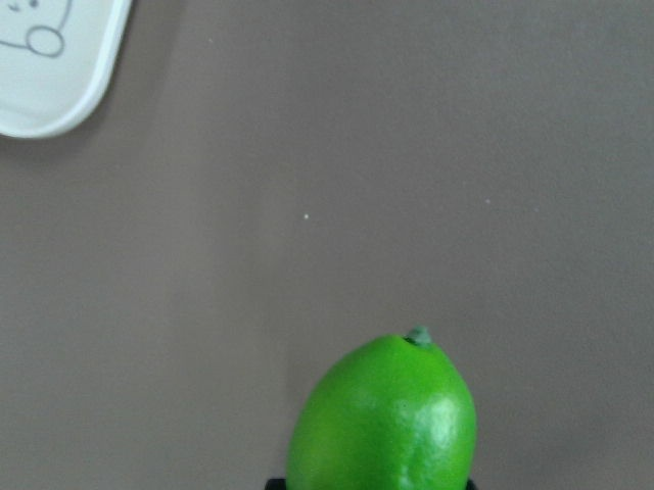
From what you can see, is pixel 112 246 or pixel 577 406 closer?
pixel 577 406

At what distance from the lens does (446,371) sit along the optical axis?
134 mm

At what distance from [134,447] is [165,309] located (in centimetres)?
6.0

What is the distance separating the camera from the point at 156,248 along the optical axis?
0.19 m

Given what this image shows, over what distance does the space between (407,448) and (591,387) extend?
8.9 cm

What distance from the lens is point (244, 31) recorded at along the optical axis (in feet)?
0.61

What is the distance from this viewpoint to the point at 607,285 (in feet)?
0.55

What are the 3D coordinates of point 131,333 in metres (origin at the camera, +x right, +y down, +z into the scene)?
(-0.082, 0.037, 0.197)

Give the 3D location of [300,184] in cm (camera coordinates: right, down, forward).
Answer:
(-1.1, -2.3, 18.4)

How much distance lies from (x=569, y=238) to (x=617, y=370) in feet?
0.16

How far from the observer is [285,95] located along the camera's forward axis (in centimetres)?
18.5

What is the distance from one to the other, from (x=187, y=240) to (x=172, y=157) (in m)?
0.03

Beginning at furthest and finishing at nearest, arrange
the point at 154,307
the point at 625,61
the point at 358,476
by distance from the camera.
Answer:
the point at 154,307 → the point at 625,61 → the point at 358,476

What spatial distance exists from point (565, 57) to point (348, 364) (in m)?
0.13

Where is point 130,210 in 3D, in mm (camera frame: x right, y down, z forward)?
(-82, -14, 196)

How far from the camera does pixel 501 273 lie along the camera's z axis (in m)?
0.17

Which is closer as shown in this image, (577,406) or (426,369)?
(426,369)

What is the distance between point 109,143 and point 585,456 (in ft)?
0.72

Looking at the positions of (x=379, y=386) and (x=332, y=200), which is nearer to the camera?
(x=379, y=386)

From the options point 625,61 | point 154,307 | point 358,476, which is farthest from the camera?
point 154,307

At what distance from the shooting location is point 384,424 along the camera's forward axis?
0.12m

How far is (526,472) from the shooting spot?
0.563 ft

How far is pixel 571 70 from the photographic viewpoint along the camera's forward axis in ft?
0.55
